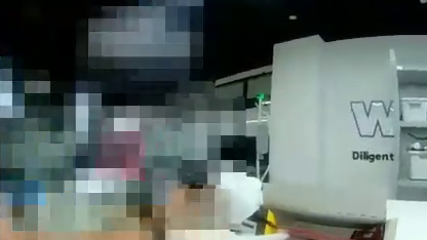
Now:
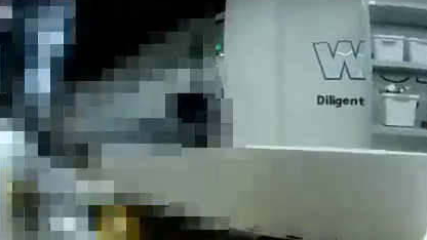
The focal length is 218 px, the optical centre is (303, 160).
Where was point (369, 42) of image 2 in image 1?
[397, 104]
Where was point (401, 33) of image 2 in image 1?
[426, 94]
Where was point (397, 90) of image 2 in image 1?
[421, 148]
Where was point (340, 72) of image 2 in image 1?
[373, 130]
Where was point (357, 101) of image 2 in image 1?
[388, 156]
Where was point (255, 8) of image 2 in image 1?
[299, 68]
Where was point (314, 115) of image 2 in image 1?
[350, 169]
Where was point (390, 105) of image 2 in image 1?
[415, 161]
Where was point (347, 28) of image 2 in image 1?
[380, 88]
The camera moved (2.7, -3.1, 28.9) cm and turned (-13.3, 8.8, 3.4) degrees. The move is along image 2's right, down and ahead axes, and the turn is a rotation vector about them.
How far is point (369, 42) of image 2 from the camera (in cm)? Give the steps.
Match in image 1: (397, 104)
Lens distortion: too large to triangulate
Depth ≈ 151.9 cm
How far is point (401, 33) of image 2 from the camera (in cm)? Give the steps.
Match in image 1: (426, 94)
Lens distortion: too large to triangulate
Depth ≈ 191.9 cm
